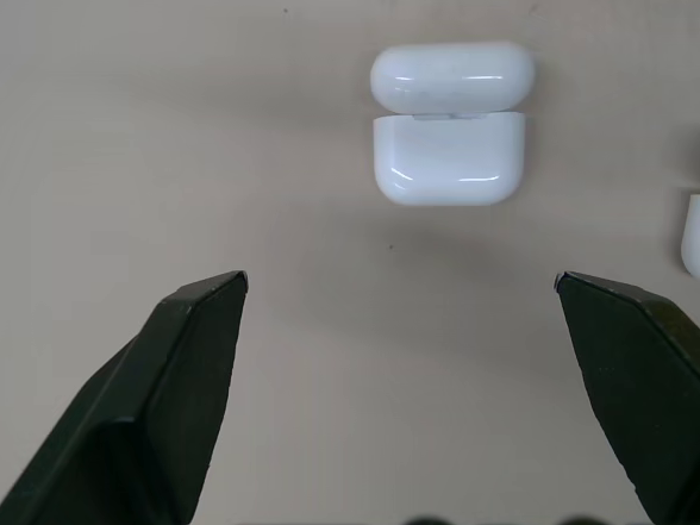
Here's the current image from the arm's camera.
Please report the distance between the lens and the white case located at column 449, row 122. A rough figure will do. The white case located at column 449, row 122 has a depth from the camera of 6 in.
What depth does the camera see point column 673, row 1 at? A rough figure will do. From where the picture was taken, point column 673, row 1 is about 6 in away.
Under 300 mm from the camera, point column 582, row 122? Yes.
